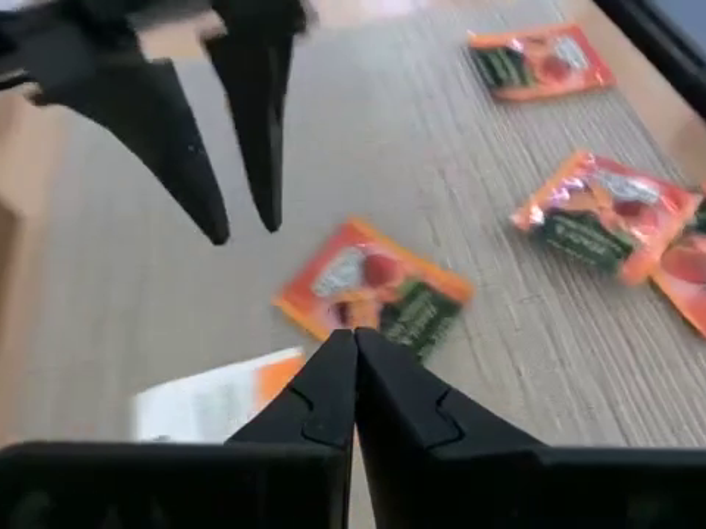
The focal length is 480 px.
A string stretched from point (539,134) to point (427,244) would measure 104 mm.
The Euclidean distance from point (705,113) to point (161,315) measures 328 mm.
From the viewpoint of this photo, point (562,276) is 241 mm away.
